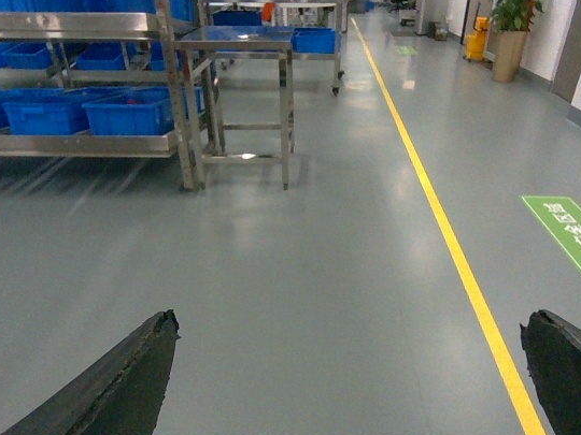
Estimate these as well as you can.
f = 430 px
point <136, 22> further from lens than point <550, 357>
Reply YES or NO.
YES.
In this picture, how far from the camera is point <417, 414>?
It's about 119 centimeters away.
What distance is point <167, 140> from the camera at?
That's 216 centimeters.
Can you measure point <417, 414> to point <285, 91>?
My estimate is 159 centimeters.
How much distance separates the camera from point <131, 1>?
230 centimeters.
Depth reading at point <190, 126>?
Somewhere near 234 centimeters.
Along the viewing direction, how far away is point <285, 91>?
The depth is 217 centimeters.
